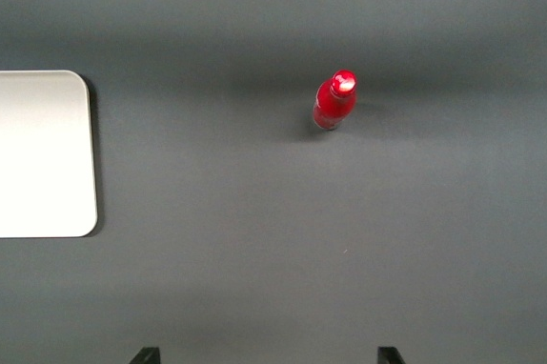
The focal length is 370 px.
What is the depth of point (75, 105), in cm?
58.6
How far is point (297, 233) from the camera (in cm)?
60.9
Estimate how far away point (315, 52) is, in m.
0.580
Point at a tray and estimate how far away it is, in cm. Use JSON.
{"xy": [37, 156], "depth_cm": 59.5}
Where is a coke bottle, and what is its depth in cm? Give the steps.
Location: (334, 101)
Endpoints: (321, 85), (349, 113)
Apparent span = sqrt((349 - 321)^2 + (113 - 85)^2) = 40 px
True span: about 5.0 cm
Distance from the camera = focal length * true span / apparent span = 370 * 5.0 / 40 = 46.2 cm
